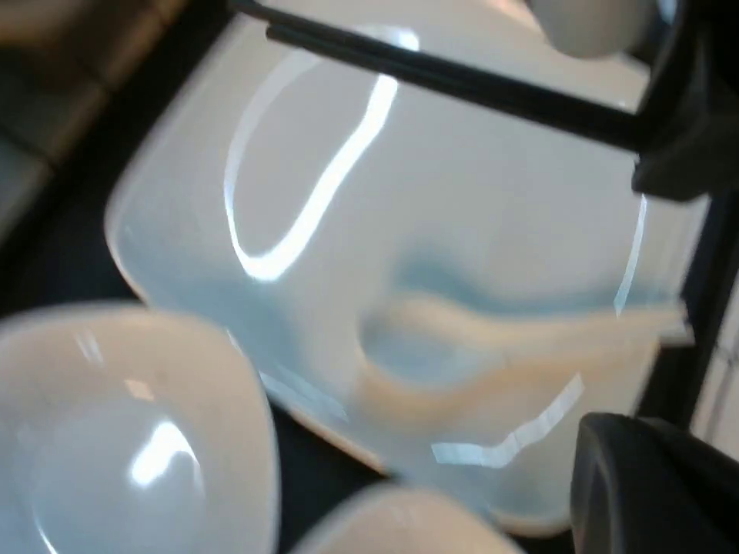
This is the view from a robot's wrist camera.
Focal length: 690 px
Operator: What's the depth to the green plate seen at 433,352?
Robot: This image doesn't seem to have a green plate in it.
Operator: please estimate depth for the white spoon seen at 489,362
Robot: 30.7 cm
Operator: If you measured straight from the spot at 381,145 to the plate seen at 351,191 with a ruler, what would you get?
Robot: 2.9 cm
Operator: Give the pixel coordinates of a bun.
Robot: I can't find the bun in this picture.
